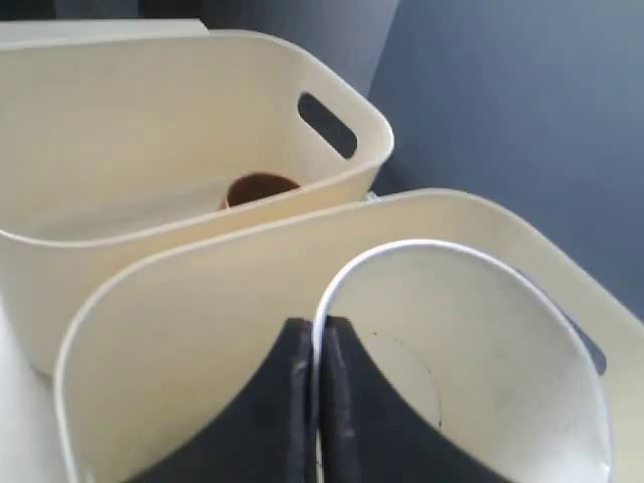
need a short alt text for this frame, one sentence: A dark gripper and a round white-rimmed object over a cream bin, with another bin behind holding something brown.
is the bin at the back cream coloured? Yes, it's cream.
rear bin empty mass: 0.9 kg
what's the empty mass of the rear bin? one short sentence The rear bin's empty mass is 0.9 kg.
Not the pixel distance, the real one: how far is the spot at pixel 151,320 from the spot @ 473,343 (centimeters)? Around 13.8 centimetres, point to point.
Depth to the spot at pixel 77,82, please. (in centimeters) About 33.8 centimetres.
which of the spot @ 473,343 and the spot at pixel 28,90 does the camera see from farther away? The spot at pixel 28,90 sits farther back.
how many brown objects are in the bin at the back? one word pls One
